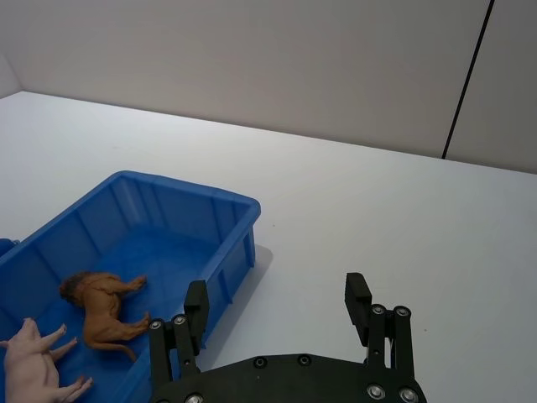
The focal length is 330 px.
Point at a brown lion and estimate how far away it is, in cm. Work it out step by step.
Position in the image: (97, 293)
Opposite edges: (100, 349), (107, 273)
Span in the image = √((107 − 100)² + (349 − 273)²) = 76 px
Real span ≈ 6.6 cm
Depth = focal length × real span / span in the image = 330 × 6.6 / 76 = 28.7 cm
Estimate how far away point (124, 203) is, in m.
0.37
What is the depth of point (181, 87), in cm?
60.4
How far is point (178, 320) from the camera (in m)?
0.15
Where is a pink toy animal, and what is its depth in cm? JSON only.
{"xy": [32, 379], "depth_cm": 22.6}
